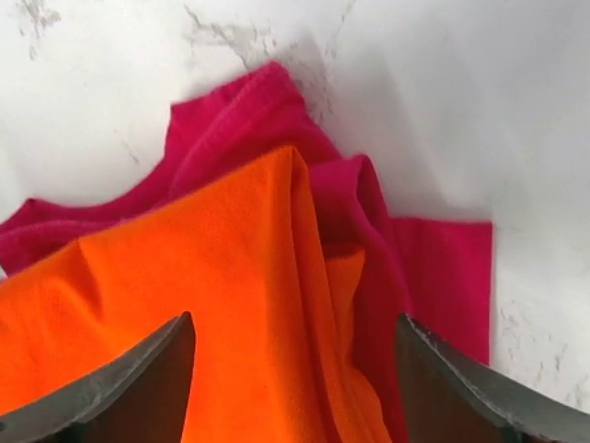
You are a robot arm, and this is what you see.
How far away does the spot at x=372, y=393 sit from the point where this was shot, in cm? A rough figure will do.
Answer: 16 centimetres
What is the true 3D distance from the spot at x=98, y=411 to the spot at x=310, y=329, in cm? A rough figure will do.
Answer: 8 centimetres
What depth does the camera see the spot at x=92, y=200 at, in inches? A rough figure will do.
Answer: 11 inches
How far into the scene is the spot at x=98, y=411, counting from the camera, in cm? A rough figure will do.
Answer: 8 centimetres
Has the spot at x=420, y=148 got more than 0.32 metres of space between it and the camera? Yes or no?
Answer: no
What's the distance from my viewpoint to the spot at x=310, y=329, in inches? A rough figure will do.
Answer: 6 inches
